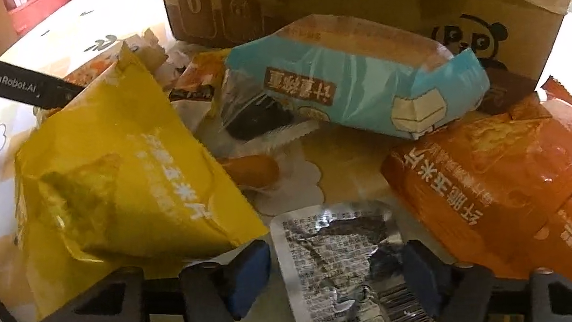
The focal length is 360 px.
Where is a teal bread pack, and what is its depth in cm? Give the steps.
Location: (357, 80)
Opposite edges: (346, 125), (369, 21)
Span in pixels = √((369 - 346)² + (125 - 21)²) = 107 px
Actual span ≈ 4.9 cm
Depth = focal length · actual span / span in pixels = 360 · 4.9 / 107 = 16.5 cm
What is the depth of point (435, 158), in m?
0.155
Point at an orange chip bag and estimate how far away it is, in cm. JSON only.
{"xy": [522, 187], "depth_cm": 12.8}
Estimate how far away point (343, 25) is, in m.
0.160
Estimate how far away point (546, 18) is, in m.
0.163
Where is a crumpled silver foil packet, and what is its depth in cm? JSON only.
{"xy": [342, 255], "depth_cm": 16.0}
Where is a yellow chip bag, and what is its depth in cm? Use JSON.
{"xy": [128, 178], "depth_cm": 10.5}
